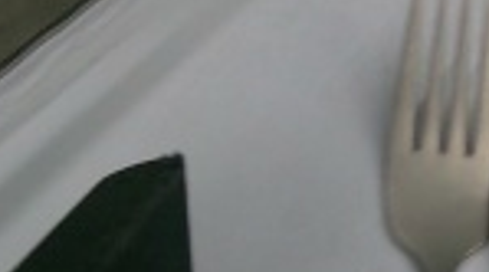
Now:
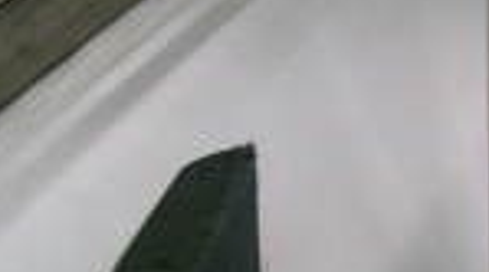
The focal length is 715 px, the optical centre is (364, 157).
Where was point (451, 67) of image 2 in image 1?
out of view
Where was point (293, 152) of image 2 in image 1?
out of view
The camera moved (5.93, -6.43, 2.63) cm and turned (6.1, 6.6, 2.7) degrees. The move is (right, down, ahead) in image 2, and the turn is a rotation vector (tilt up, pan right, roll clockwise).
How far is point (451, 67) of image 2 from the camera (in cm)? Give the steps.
Match in image 1: out of view, so can't triangulate
Depth ≈ 24.3 cm
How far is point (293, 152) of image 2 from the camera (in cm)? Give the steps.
Match in image 1: out of view, so can't triangulate
Depth ≈ 21.2 cm
